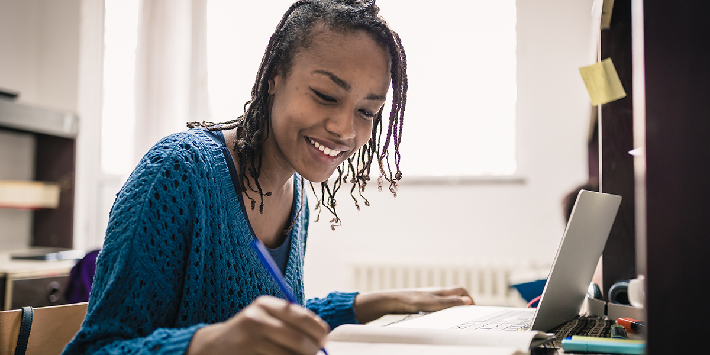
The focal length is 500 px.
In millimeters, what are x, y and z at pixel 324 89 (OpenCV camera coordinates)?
(-48, -139, 792)

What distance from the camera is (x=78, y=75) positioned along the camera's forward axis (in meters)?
3.07

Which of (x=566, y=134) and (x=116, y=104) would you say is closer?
(x=566, y=134)

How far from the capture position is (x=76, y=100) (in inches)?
121

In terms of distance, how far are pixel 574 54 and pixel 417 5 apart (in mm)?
876

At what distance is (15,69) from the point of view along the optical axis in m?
3.01

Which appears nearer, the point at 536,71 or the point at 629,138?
the point at 629,138

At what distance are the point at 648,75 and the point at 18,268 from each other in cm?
229

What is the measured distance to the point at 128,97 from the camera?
3148 mm

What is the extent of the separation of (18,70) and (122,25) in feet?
2.16

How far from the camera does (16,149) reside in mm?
2793

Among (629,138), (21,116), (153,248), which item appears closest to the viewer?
(153,248)

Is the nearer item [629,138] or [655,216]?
[655,216]

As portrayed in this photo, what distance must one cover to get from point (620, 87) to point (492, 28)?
1.94 m

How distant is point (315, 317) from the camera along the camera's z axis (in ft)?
1.42

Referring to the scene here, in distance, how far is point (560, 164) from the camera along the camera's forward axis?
2586 millimetres

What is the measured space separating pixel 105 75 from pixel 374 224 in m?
1.93

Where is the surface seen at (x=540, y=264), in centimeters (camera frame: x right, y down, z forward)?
(94, 44, 254)

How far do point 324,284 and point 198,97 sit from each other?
1.37 meters

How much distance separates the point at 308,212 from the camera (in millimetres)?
1204

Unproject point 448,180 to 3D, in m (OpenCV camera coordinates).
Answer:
(0.51, 0.02, 2.72)

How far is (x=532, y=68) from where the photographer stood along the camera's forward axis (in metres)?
2.63

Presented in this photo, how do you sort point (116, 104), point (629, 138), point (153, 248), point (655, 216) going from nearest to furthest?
point (655, 216), point (153, 248), point (629, 138), point (116, 104)
